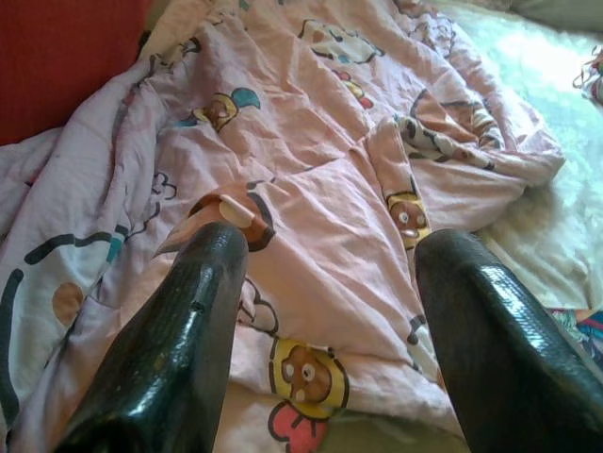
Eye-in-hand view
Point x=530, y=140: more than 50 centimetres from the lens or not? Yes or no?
yes
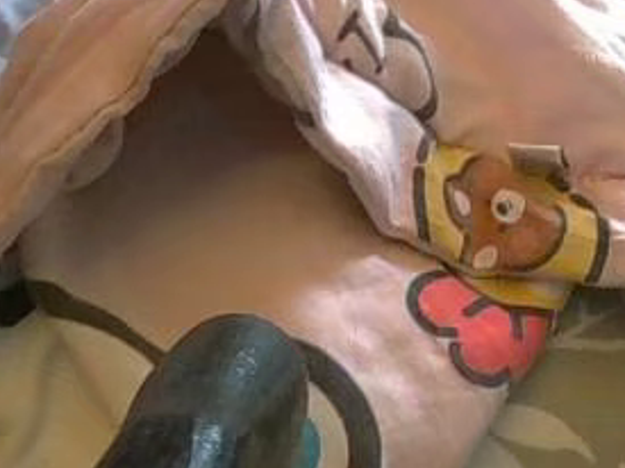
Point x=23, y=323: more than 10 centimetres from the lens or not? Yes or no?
yes
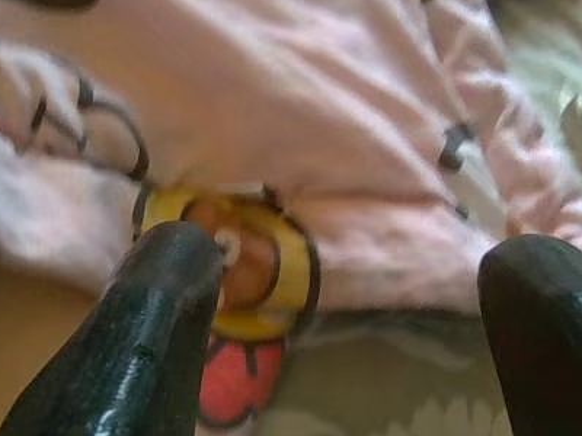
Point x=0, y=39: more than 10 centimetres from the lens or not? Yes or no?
yes
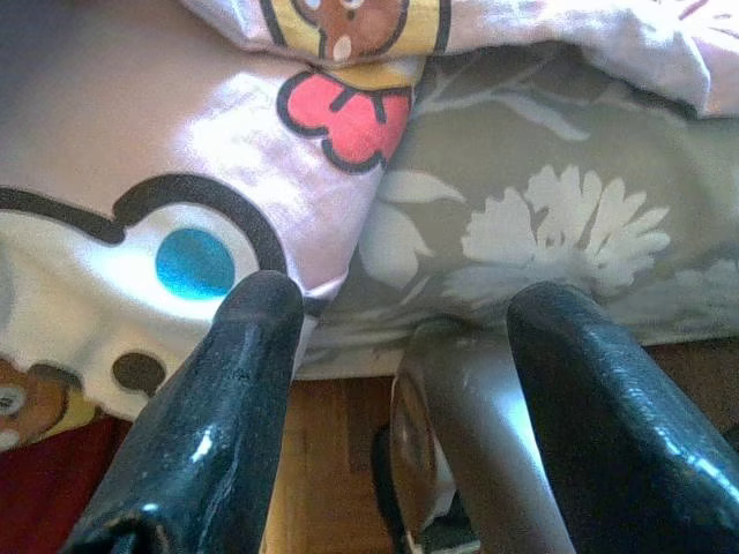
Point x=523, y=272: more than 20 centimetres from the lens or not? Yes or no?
yes
